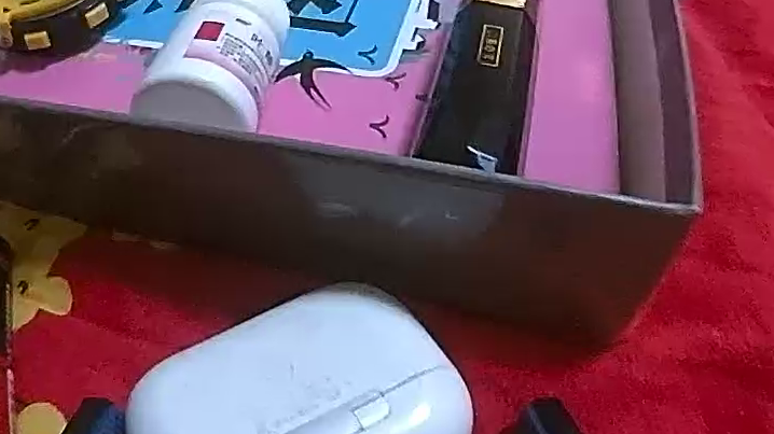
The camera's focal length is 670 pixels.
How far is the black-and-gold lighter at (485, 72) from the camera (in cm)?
14.0
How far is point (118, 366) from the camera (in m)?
0.13
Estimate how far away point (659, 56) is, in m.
0.14
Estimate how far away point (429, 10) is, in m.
0.18
